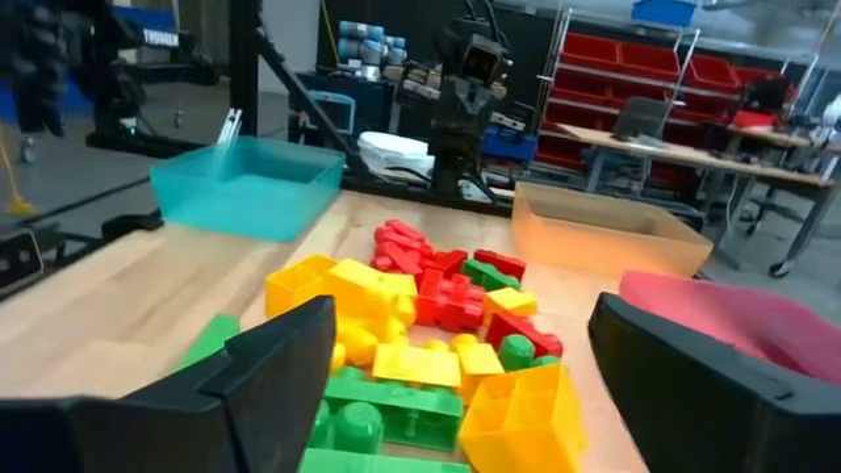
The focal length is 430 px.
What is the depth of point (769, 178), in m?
3.01
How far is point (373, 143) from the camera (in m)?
2.40
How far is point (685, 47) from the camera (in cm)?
416.5
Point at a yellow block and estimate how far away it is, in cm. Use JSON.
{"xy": [404, 363], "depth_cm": 30.9}
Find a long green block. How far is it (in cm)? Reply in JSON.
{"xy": [422, 413], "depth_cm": 27.3}
